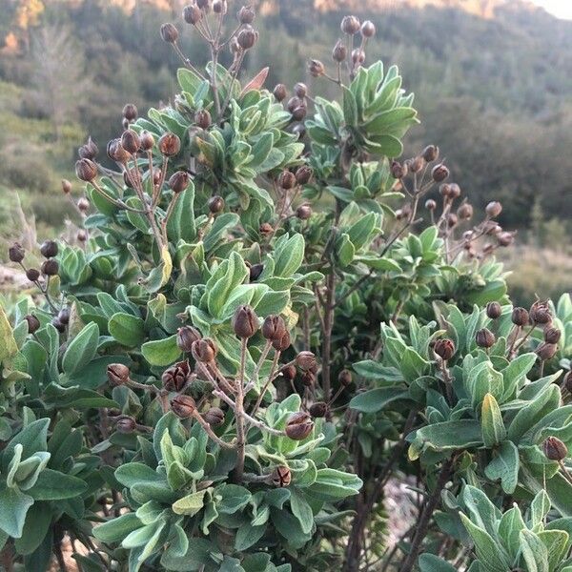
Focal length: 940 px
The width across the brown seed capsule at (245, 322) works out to 8 mm.
